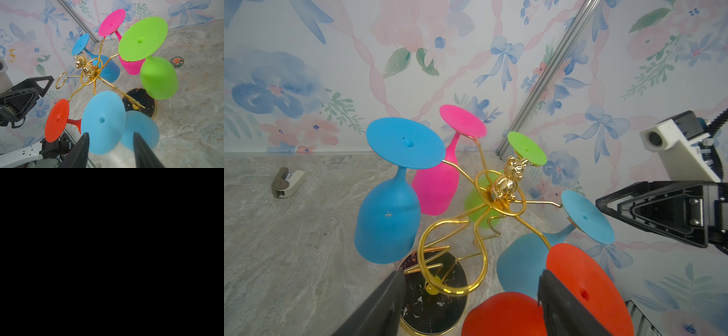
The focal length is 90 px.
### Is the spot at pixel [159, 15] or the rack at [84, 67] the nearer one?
the rack at [84, 67]

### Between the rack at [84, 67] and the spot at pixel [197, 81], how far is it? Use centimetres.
approximately 39.4 cm

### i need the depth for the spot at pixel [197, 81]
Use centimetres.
approximately 33.8 cm

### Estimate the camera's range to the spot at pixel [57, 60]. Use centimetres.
approximately 70.7 cm

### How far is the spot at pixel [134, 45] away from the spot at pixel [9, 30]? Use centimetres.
approximately 71.6 cm

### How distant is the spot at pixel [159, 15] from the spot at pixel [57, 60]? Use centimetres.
approximately 70.7 cm

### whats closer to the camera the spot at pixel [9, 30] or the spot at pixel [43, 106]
the spot at pixel [9, 30]

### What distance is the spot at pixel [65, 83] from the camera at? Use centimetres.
approximately 78.6 cm

